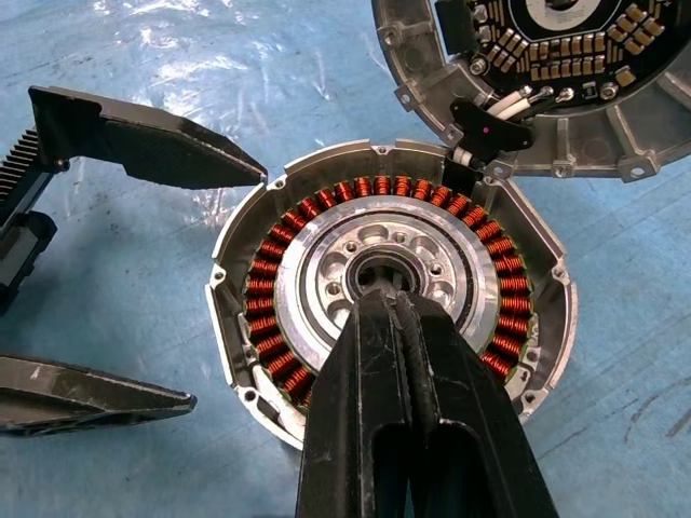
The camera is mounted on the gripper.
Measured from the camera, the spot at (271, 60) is 9 inches away.
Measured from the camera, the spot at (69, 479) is 5 inches away.
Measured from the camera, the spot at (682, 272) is 6 inches away.
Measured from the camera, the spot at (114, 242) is 6 inches away.
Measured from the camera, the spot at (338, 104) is 8 inches away.
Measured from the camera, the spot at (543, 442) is 5 inches away.
